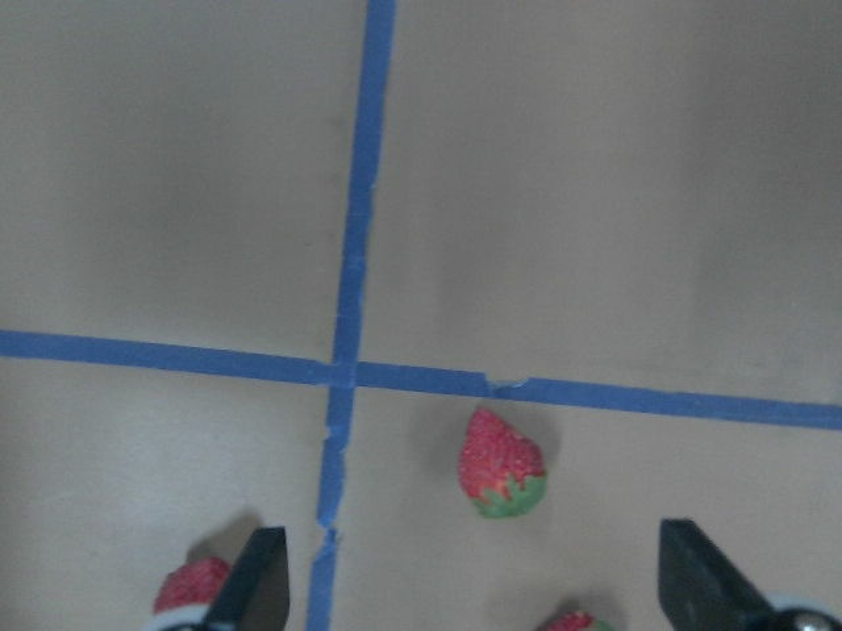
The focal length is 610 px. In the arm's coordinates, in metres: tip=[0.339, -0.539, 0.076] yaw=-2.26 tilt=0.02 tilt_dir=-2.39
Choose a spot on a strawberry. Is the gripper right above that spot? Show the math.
Strawberry: pixel (501, 463)
Where the gripper would land: (454, 457)
Offset right in the image ≈ 0.016 m
Offset up in the image ≈ 0.001 m
Image right, in the arm's axes = (cos(yaw), sin(yaw)) = (cos(-2.26), sin(-2.26)) = (-0.636, -0.772)
Image up, in the arm's axes = (-sin(yaw), cos(yaw)) = (0.772, -0.636)
Move = offset right * image right + offset up * image up = 0.016 * (-0.636, -0.772) + 0.001 * (0.772, -0.636) = (-0.009, -0.013) m
Goal = tip + move = (0.339, -0.539) + (-0.009, -0.013) = (0.330, -0.552) m
Length of the move = sqrt((-0.009)^2 + (-0.013)^2) = 0.016 m
Lined up (within 0.02 m)? 0.016 < 0.02, so yes
